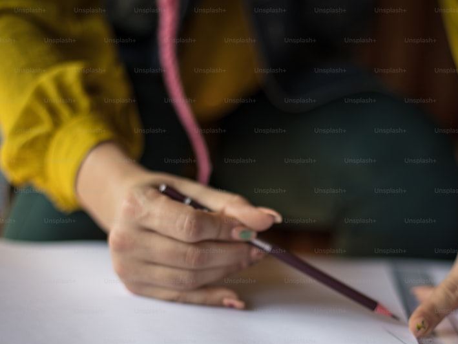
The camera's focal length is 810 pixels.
<question>Give an estimate of the overall length of the pencil at (294, 262). (in inches) No need to be exact.</question>
<answer>7 inches.</answer>
<question>Looking at this photo, what's the depth of the pencil at (294, 262)? (in inches) No need to be exact.</question>
<answer>19 inches.</answer>
<question>If I'm looking through this camera, how far away is the metal ruler at (445, 332)? (in inches) No need to be exact.</question>
<answer>19 inches.</answer>
